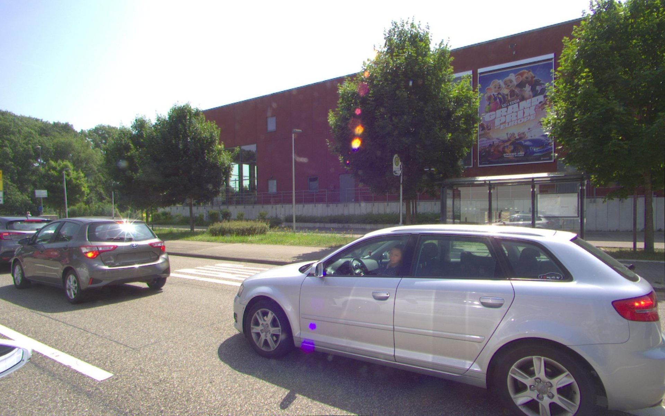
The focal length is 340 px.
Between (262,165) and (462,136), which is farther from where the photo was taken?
(262,165)

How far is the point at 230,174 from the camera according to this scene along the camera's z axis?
75.6 ft

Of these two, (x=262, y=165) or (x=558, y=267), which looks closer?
(x=558, y=267)

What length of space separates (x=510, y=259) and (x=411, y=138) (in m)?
10.5

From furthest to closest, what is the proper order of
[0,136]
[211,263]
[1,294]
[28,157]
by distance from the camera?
[28,157], [0,136], [211,263], [1,294]

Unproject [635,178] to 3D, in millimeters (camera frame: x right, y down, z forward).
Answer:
(9354, -1067, 10501)

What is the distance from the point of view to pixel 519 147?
21940mm

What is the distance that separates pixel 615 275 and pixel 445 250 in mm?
1876

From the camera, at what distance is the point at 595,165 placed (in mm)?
10844

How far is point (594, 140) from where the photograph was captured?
9.64 meters

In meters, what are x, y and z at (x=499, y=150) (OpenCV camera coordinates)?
(11.07, -4.08, 22.52)

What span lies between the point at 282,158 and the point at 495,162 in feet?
60.6

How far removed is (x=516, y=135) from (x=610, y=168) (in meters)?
12.2

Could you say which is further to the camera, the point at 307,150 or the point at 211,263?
the point at 307,150

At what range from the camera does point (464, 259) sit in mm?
3410

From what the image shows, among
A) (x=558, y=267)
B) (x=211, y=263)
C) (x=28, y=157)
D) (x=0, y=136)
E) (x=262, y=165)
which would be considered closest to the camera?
(x=558, y=267)

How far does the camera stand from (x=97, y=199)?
3123 inches

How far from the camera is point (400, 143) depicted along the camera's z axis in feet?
39.3

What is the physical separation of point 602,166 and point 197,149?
1965cm

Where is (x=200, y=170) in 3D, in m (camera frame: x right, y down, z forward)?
(-8.27, -2.64, 21.14)

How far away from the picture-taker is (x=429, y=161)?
12.9m

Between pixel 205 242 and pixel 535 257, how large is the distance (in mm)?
16171

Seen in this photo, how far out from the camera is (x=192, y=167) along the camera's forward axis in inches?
845
